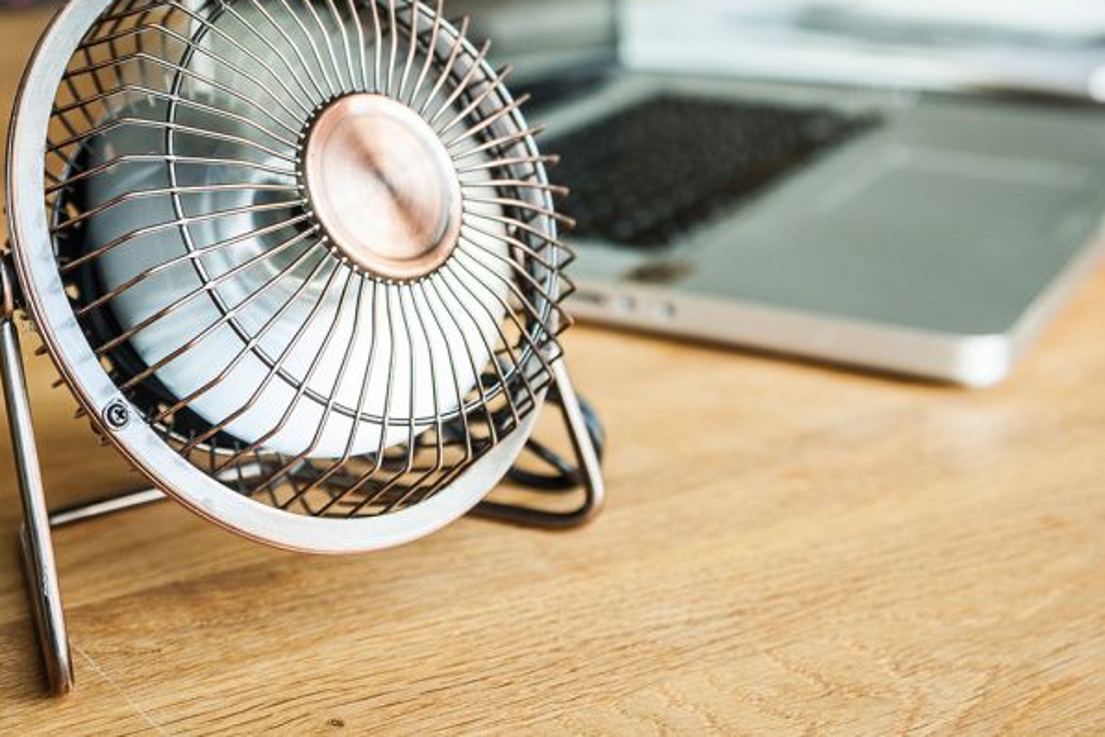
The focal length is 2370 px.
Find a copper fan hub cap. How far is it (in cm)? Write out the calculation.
Position in the image: (382, 186)
Endpoints: (335, 99), (428, 273)
Apparent size = √((428 − 335)² + (273 − 99)²) = 197 px
Physical size ≈ 4.3 cm
Depth = focal length × physical size ÷ apparent size = 2370 × 4.3 ÷ 197 = 51.7 cm
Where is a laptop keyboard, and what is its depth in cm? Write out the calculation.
Position in the image: (683, 162)
Endpoints: (561, 202), (876, 117)
Apparent size = √((876 − 561)² + (202 − 117)²) = 326 px
Physical size ≈ 11.4 cm
Depth = focal length × physical size ÷ apparent size = 2370 × 11.4 ÷ 326 = 82.9 cm
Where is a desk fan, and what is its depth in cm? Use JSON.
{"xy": [284, 256], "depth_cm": 52.8}
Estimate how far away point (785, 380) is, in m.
0.665
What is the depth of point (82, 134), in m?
0.519
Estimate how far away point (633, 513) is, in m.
0.588
